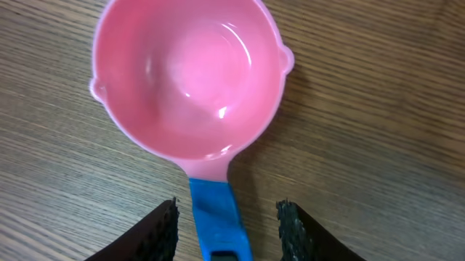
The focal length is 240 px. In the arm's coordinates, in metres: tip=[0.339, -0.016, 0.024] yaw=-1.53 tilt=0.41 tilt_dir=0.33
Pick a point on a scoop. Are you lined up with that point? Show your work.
Scoop: pixel (192, 61)
Going straight down, the gripper lands at: (239, 187)
Error right in the image ≈ -0.024 m
Error up in the image ≈ 0.067 m
Image right, in the arm's axes = (cos(yaw), sin(yaw)) = (cos(-1.53), sin(-1.53)) = (0.041, -0.999)
Image up, in the arm's axes = (-sin(yaw), cos(yaw)) = (0.999, 0.041)
Move = error right × image right + error up × image up = -0.024 × (0.041, -0.999) + 0.067 × (0.999, 0.041) = (0.066, 0.027) m
Target = tip + move = (0.339, -0.016) + (0.066, 0.027) = (0.405, 0.011) m
Distance to move = √(0.066² + 0.027²) = 0.071 m
Lined up (within 0.02 m)? 0.071 ≥ 0.02, so no
